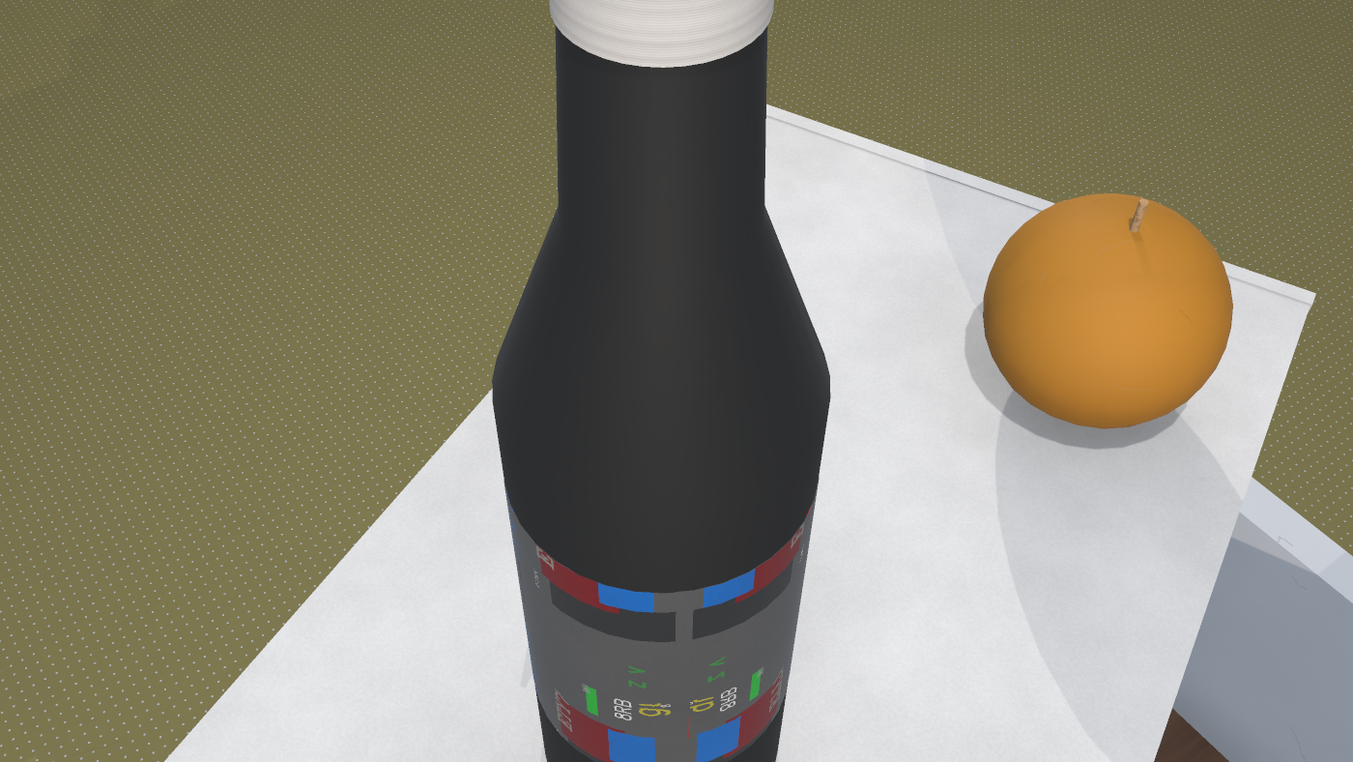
Depth to point x=741, y=608, please. Answer in a sentence.
From the lens, point x=741, y=608 is about 24.0 cm away.
farther from camera: point x=1242, y=555 than point x=670, y=378? Return a boolean.
True
Say the depth of point x=1124, y=531. Answer in a sentence.
Relative to the camera, point x=1124, y=531 sits at a depth of 37.8 cm.
How far away does point x=188, y=601 sit from the point where this was shot? Answer in a sentence.
The z-distance from the camera to point x=188, y=601 is 179.1 cm.
Is point x=532, y=243 less than 100 cm away from where the picture was taken? Return a boolean.
False
